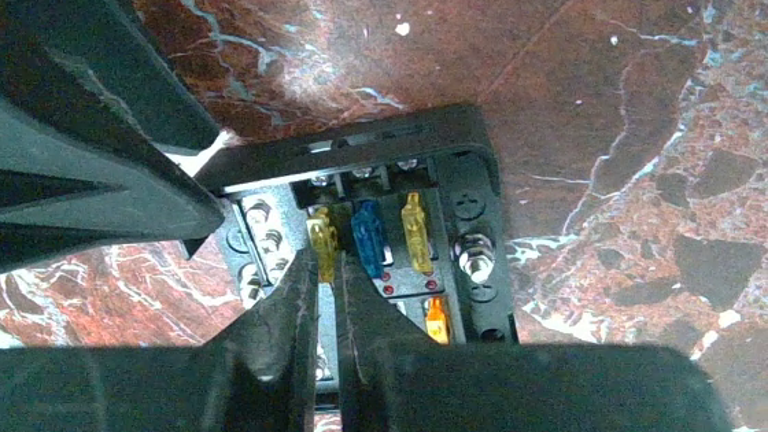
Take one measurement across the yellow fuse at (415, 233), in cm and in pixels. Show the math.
Physical span ≈ 2.1 cm
Endpoints: (409, 194), (422, 272)
Span in the image = sqrt((422 - 409)^2 + (272 - 194)^2) = 79 px
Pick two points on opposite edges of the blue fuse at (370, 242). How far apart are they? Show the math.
Physical span ≈ 2.1 cm
Endpoints: (362, 204), (378, 278)
Span in the image = sqrt((378 - 362)^2 + (278 - 204)^2) = 76 px
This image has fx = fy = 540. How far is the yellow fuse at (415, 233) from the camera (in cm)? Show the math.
Depth = focal length * physical span / span in the image = 540 * 2.1 / 79 = 14.4 cm
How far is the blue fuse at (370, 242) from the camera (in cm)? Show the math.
Depth = focal length * physical span / span in the image = 540 * 2.1 / 76 = 14.9 cm
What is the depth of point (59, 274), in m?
0.206
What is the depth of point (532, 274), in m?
0.174
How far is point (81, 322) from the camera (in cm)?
21.7
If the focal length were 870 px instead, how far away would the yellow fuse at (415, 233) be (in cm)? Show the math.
Depth = focal length * physical span / span in the image = 870 * 2.1 / 79 = 23.1 cm
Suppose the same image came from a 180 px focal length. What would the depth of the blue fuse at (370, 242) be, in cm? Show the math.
Depth = focal length * physical span / span in the image = 180 * 2.1 / 76 = 5.0 cm
